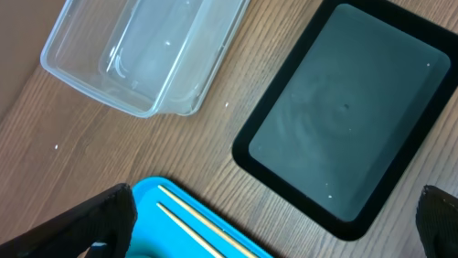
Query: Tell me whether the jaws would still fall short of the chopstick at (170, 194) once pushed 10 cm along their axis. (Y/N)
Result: Y
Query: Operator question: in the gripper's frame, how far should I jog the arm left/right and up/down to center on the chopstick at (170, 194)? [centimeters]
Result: Left: 14.8 cm, then down: 23.2 cm
